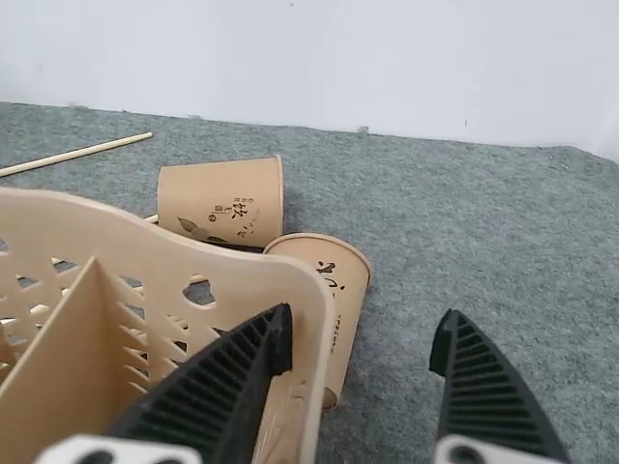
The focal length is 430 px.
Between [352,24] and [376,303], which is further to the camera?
[352,24]

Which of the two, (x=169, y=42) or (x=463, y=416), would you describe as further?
(x=169, y=42)

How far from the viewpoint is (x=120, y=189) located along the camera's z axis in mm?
406

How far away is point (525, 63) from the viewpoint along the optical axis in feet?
1.700

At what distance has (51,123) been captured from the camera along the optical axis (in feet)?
1.540

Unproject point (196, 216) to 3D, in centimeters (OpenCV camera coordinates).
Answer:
(-9.1, -1.3, 32.7)

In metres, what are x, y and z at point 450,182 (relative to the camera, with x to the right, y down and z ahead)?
(0.149, -0.057, 0.492)

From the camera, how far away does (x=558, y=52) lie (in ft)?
1.685

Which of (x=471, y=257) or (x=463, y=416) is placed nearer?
(x=463, y=416)

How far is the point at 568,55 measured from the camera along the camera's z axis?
51.7cm

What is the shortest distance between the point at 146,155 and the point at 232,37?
15.1 centimetres

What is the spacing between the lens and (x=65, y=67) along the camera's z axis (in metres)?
0.467

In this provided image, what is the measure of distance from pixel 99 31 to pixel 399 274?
1.275 feet

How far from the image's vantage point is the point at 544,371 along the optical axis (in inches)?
12.27

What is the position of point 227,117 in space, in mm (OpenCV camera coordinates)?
(-108, -138, 521)

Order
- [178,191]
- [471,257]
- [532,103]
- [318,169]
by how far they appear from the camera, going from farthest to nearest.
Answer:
[532,103] > [318,169] > [471,257] > [178,191]

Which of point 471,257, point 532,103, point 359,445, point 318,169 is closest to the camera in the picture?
point 359,445

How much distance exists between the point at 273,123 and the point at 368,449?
0.393 m

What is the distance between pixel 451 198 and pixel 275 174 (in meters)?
0.230

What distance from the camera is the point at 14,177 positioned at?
1.323 feet

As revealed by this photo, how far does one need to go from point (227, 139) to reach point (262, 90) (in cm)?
7.3

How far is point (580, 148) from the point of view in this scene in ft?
2.010

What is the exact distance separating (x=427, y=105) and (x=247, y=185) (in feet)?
1.048
